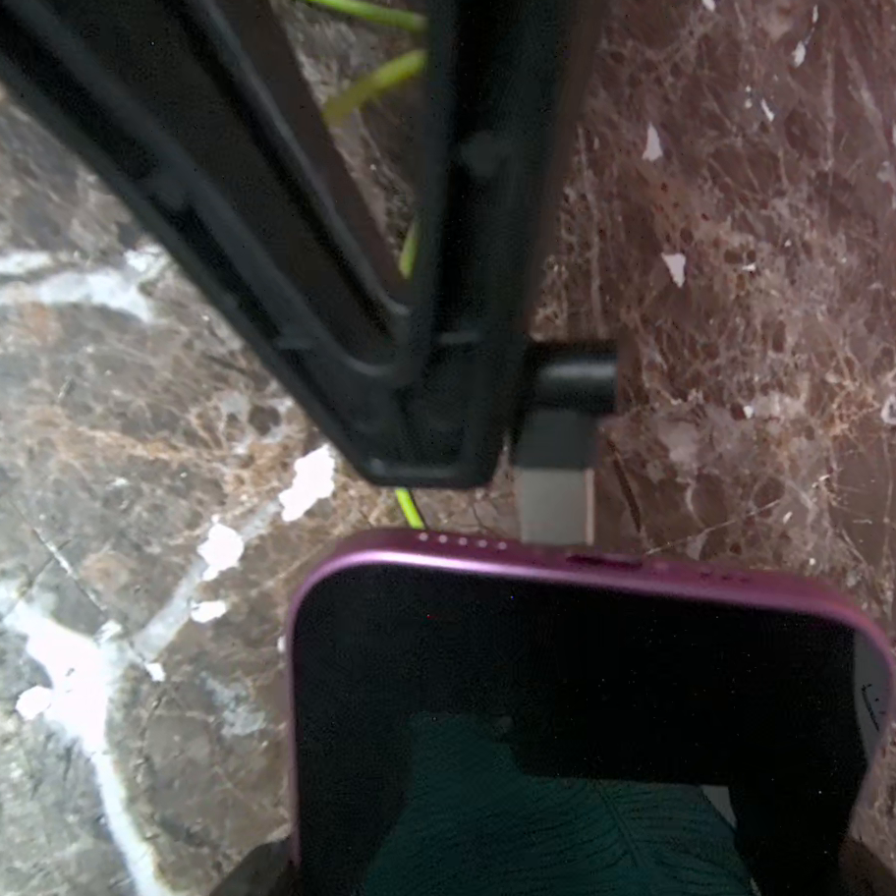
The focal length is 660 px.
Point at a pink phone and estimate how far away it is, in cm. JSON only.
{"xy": [590, 734], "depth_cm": 7.8}
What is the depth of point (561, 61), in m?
0.040
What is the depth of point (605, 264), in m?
0.158
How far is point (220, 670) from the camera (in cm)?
12.8
